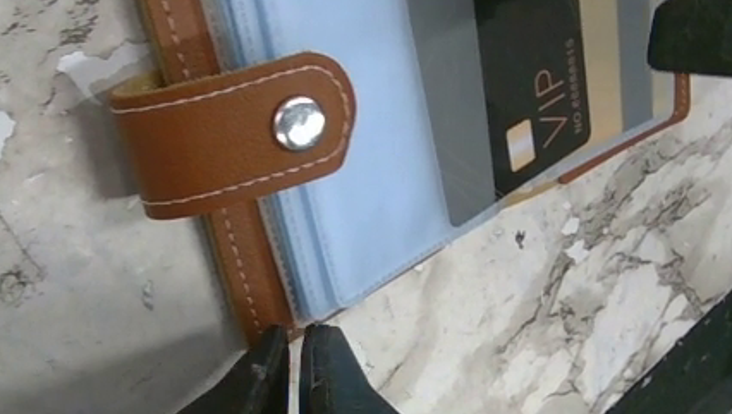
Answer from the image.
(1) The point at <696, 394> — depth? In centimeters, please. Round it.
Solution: 33 cm
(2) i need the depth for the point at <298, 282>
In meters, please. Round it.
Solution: 0.15 m
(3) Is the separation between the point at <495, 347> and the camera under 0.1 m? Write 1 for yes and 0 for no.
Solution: 0
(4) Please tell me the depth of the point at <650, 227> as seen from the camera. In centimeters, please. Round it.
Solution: 27 cm
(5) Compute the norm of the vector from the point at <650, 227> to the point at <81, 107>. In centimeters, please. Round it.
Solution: 21 cm
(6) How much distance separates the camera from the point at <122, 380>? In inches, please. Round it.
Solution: 5 in
